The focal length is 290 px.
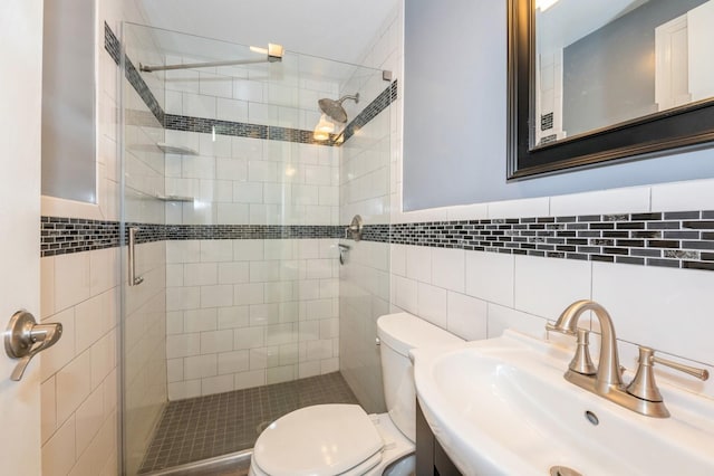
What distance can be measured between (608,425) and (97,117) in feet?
5.92

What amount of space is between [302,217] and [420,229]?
95 cm

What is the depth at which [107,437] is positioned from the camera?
1220 millimetres

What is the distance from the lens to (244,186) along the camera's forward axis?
74.8 inches

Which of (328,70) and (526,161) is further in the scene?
(328,70)

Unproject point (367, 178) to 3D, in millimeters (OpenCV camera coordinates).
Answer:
(70, -396, 1899)

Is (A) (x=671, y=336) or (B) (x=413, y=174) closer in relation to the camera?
(A) (x=671, y=336)

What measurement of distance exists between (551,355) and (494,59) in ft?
3.12

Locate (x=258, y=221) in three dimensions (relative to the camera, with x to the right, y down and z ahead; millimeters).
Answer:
(-658, -108, 1910)

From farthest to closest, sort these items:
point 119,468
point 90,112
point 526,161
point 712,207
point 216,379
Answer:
point 216,379
point 119,468
point 90,112
point 526,161
point 712,207

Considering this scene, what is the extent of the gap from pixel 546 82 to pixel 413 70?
30.0 inches

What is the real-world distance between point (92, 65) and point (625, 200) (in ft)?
5.78

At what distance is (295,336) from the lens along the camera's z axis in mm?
2035

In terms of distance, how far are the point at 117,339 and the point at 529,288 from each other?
173 centimetres

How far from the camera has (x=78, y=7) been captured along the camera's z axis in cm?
100

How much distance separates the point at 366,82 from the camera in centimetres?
188

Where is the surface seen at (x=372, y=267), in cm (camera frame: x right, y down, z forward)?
(10, 19, 187)

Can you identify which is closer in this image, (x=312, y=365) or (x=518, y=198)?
(x=518, y=198)

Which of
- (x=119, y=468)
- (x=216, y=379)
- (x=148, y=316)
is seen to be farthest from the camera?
(x=216, y=379)

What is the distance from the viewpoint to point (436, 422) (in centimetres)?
52

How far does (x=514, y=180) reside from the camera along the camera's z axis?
91cm

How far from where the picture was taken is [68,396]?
0.93 meters

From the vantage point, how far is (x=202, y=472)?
1.43m
